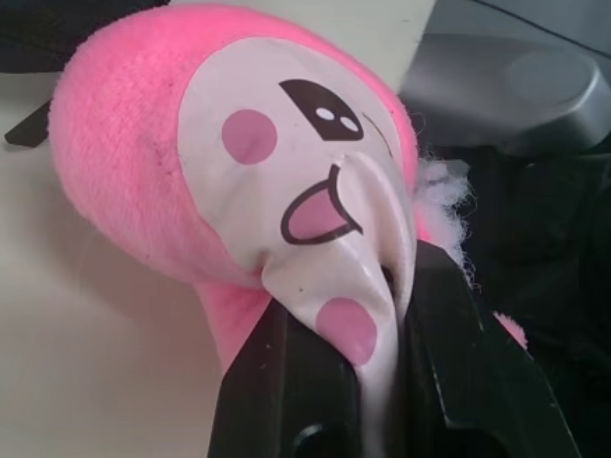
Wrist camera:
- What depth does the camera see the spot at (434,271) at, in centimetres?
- Approximately 8 centimetres
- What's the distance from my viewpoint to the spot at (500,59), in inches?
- Approximately 16 inches
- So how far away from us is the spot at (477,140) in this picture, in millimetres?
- Approximately 391 millimetres
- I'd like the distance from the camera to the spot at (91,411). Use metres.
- Approximately 0.11 metres
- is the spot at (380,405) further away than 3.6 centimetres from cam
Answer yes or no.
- Yes
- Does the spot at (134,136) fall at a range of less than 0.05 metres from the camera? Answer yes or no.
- No
